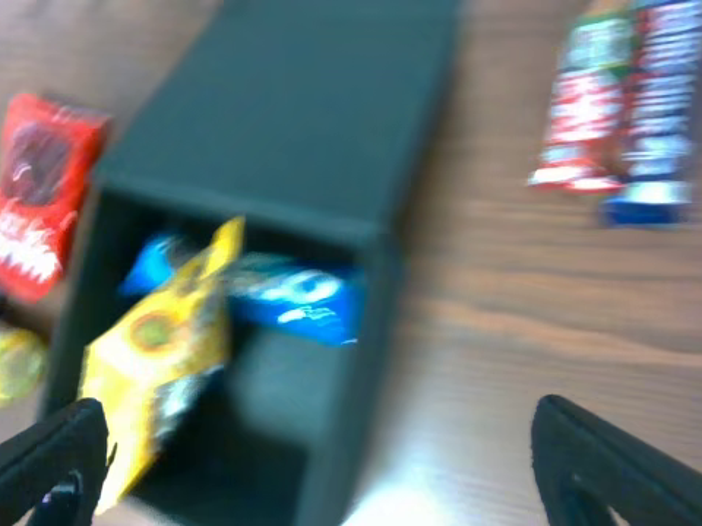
### Distance from camera: which is greater, point x=364, y=222 or point x=202, y=357?
Point x=202, y=357

### Farther one, point x=165, y=167 or point x=310, y=37?
Point x=310, y=37

### Give me the direct distance from point x=310, y=37 to point x=177, y=276. I need it in cm. No need to be exact. Say it as you would aloud.
Twenty centimetres

### Who's farther from the camera here, point x=391, y=24 or point x=177, y=276?
Point x=391, y=24

### Quick check: how far is point x=442, y=366 from point x=391, y=24, in cm? No need to be exact. Say it as you would aloud.
Twenty-three centimetres

